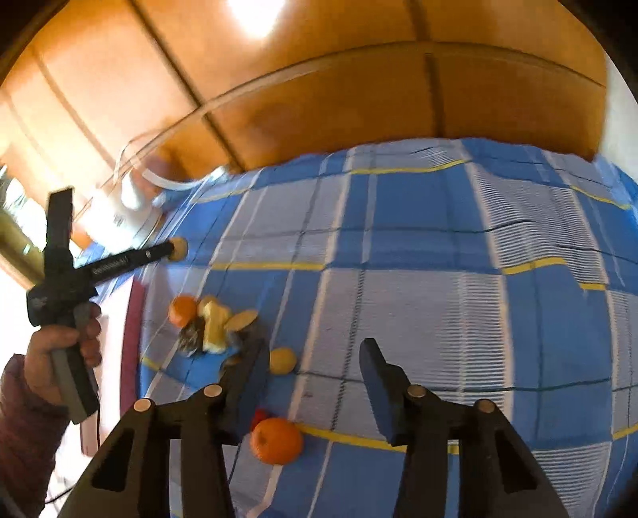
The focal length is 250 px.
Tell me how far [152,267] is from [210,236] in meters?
0.132

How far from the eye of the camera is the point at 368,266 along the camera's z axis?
23.4 cm

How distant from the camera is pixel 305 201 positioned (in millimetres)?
319

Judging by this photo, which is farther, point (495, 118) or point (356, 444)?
point (495, 118)

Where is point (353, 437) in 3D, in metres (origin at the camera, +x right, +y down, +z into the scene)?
(0.029, 0.120, 0.155)

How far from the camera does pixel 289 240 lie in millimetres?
289

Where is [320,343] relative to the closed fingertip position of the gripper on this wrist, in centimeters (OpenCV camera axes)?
(0.4, 2.1, 8.1)

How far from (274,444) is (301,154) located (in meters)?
0.431

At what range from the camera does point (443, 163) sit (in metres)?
0.266

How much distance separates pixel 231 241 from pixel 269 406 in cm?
22.6

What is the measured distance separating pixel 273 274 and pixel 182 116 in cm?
38.1

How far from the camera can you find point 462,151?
26.3 cm

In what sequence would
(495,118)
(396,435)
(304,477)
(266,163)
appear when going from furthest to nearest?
(266,163), (495,118), (304,477), (396,435)

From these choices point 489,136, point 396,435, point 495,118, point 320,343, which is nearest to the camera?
point 396,435

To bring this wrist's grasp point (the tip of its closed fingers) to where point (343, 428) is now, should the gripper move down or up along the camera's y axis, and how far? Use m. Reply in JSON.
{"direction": "down", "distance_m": 0.079}

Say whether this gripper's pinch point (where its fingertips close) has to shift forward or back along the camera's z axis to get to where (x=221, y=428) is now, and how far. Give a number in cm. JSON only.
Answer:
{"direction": "back", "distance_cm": 7.1}

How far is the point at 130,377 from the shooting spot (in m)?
0.239

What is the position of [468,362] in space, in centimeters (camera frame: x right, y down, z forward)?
(11.9, 6.6, 15.5)

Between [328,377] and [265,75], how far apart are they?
0.416 meters

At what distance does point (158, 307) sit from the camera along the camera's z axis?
305 mm

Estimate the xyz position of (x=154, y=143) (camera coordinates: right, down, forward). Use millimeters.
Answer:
(-361, -305, 404)

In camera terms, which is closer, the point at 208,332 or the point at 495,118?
the point at 208,332

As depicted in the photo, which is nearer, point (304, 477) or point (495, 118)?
point (304, 477)

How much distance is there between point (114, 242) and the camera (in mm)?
389

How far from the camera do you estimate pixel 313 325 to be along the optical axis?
0.725ft

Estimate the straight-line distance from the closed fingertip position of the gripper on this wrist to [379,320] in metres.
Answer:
0.091
